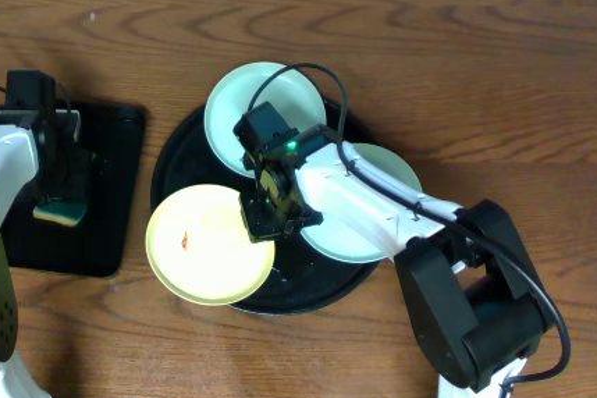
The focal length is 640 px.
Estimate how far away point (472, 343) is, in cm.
48.5
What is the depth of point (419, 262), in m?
0.476
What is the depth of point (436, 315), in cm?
47.6
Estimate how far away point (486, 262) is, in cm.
53.3
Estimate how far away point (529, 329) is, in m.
0.493
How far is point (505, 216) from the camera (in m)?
0.486
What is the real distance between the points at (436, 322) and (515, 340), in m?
0.068
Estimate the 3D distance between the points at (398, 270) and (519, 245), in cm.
9.4
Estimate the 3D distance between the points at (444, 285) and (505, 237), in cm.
6.3
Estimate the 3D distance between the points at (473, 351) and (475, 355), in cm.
0.3
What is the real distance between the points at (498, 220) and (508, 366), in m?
0.133
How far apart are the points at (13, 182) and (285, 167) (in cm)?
27.2
